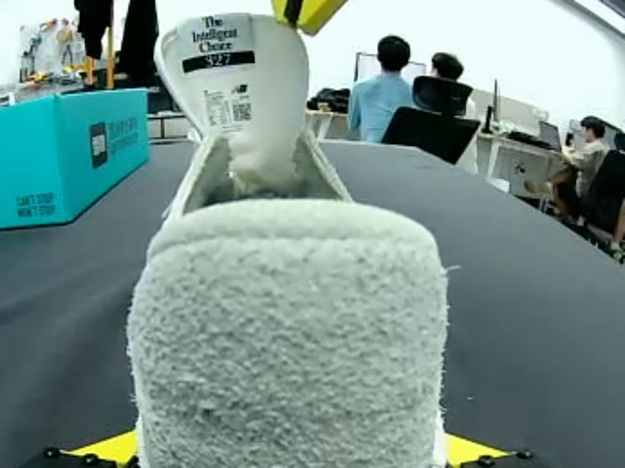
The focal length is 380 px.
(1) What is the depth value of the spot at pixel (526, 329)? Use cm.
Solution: The estimated depth of the spot at pixel (526, 329) from the camera is 23.0 cm.
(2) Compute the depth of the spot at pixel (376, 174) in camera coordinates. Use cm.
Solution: Measured from the camera, the spot at pixel (376, 174) is 62.6 cm away.
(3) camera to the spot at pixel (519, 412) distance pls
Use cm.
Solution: The spot at pixel (519, 412) lies at roughly 15.8 cm from the camera.
